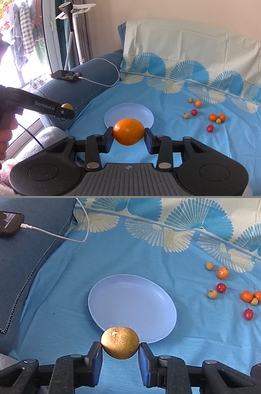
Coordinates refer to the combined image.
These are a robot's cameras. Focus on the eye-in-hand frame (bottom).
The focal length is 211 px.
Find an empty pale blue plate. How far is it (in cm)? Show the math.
Pixel: (131, 309)
Opposite edges: (89, 293), (176, 320)
Span in the image = √((176 - 89)² + (320 - 293)²) = 91 px
True span ≈ 19.8 cm
Distance = focal length · true span / span in the image = 211 · 19.8 / 91 = 45.9 cm
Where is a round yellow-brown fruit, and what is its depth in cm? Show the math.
Pixel: (119, 343)
Opposite edges: (101, 343), (139, 343)
Span in the image = 139 - 101 = 38 px
True span ≈ 2.6 cm
Distance = focal length · true span / span in the image = 211 · 2.6 / 38 = 14.4 cm
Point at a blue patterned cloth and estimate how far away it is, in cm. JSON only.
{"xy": [184, 339], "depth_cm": 43.6}
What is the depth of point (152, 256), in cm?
62.4
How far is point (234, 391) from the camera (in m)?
0.064
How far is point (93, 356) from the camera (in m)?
0.112
